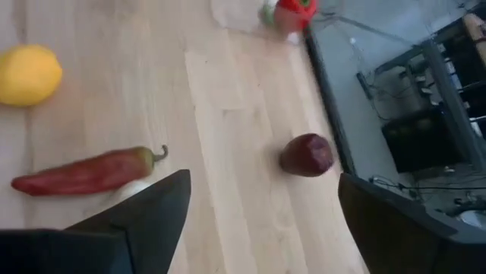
**Based on the image, should the gripper go right or left to steer clear of the long red chili?**
Right.

**Which lateral direction should the end effector move to line up with the lemon?**
Left.

**Relative to the photo, should the lemon be pushed down or up so it arrives at the long red chili?**
Down.

**Would the fingertips end up beyond the lemon if the gripper moved forward exactly 8 inches?**
Yes.

